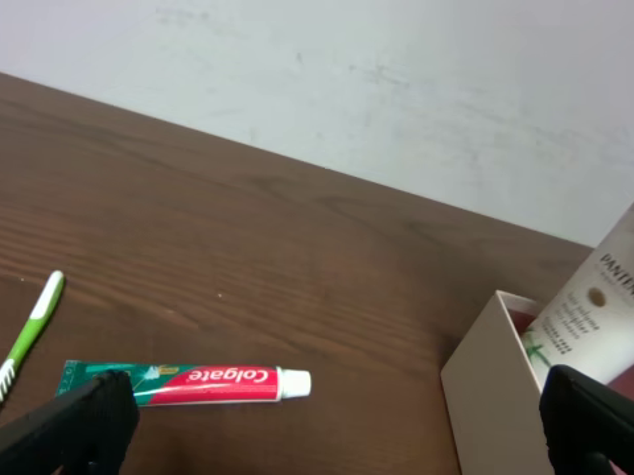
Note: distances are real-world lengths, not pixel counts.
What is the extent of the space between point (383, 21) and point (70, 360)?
48.1cm

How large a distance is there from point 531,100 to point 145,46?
50.4 centimetres

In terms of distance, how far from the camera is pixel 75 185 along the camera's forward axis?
1.355 feet

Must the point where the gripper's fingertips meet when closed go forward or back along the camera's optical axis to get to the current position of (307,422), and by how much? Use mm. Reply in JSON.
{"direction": "forward", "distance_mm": 179}

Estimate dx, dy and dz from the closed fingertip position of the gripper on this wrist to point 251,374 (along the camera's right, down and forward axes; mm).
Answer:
(-42, 50, 170)

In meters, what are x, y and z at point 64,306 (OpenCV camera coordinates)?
(-0.172, 0.047, 0.294)

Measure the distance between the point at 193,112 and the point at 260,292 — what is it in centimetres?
33.4

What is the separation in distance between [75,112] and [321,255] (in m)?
0.363

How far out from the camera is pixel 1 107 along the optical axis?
494 millimetres

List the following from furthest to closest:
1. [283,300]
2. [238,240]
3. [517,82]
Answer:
[517,82]
[238,240]
[283,300]

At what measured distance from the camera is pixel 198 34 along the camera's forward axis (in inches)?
21.03

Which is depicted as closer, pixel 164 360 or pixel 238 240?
pixel 164 360

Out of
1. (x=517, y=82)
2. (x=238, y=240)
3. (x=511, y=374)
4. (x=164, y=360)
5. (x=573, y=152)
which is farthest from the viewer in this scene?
(x=573, y=152)

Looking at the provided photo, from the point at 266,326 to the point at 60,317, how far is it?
0.459 ft

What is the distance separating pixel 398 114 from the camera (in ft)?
1.889

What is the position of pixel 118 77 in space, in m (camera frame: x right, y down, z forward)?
(-0.260, -0.211, 0.567)

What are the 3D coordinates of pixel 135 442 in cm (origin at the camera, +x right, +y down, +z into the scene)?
(-9.9, 11.2, 23.4)

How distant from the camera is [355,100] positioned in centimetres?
56.9

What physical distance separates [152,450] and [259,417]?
6.3cm

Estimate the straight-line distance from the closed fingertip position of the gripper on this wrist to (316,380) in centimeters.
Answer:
22.0

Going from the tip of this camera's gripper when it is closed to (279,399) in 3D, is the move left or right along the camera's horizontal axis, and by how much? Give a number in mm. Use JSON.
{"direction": "left", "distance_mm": 25}

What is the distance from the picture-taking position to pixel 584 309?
0.234 meters

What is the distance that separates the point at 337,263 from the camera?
432mm

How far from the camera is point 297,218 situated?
18.99 inches

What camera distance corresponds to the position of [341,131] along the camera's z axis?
1.943 ft

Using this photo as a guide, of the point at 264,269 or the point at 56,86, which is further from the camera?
the point at 56,86

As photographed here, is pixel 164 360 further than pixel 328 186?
No
